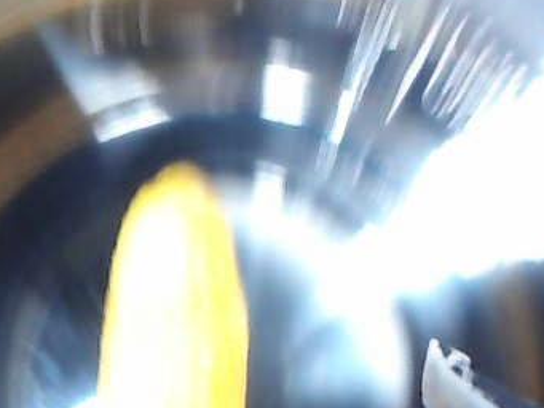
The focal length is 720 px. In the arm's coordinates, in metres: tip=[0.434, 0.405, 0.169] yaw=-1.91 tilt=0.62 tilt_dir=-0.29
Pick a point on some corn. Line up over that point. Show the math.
Corn: at (176, 321)
Where the gripper would land: (215, 381)
Offset right in the picture ≈ -0.011 m
Offset up in the picture ≈ 0.015 m
Picture right, in the arm's axes = (cos(yaw), sin(yaw)) = (cos(-1.91), sin(-1.91)) = (-0.333, -0.943)
Picture up, in the arm's axes = (-sin(yaw), cos(yaw)) = (0.943, -0.333)
Move = offset right · picture right + offset up · picture up = -0.011 · (-0.333, -0.943) + 0.015 · (0.943, -0.333) = (0.018, 0.005) m
New position = tip + move = (0.434, 0.405) + (0.018, 0.005) = (0.452, 0.410) m
Distance to move = √(0.018² + 0.005²) = 0.019 m
Lined up already (within 0.02 m)? 0.019 < 0.02, so yes
